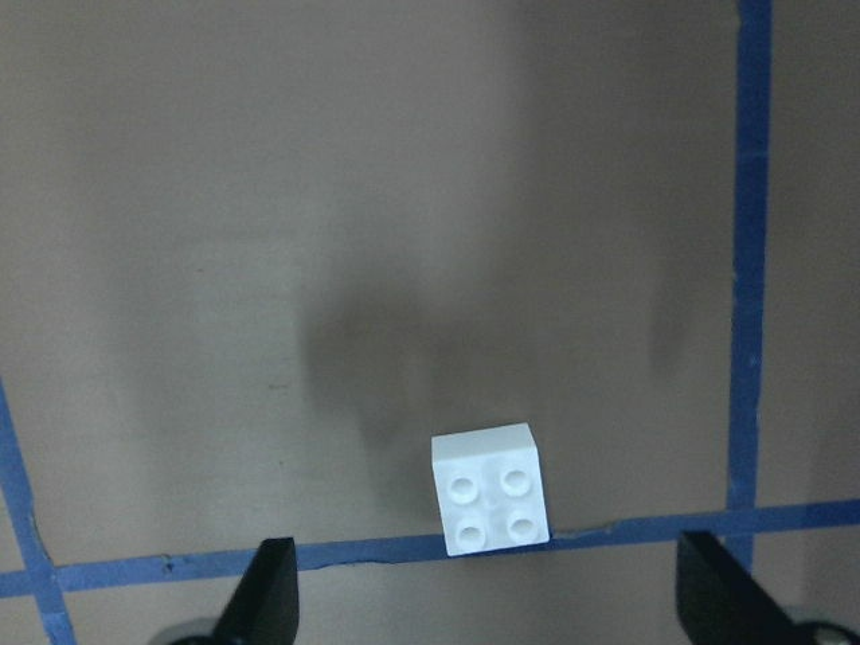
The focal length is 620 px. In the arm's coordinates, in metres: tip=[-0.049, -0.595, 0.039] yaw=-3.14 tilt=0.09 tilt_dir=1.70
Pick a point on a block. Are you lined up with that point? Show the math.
Block: pixel (485, 469)
Where the gripper would land: (474, 498)
Error right in the image ≈ 0.004 m
Error up in the image ≈ 0.008 m
Image right, in the arm's axes = (cos(yaw), sin(yaw)) = (cos(-3.14), sin(-3.14)) = (-1.000, -0.002)
Image up, in the arm's axes = (-sin(yaw), cos(yaw)) = (0.002, -1.000)
Move = error right × image right + error up × image up = 0.004 × (-1.000, -0.002) + 0.008 × (0.002, -1.000) = (-0.004, -0.008) m
Goal = tip + move = (-0.049, -0.595) + (-0.004, -0.008) = (-0.053, -0.603) m
Length of the move = √((-0.004)² + (-0.008)²) = 0.009 m
Lined up (within 0.02 m)? 0.009 < 0.02, so yes
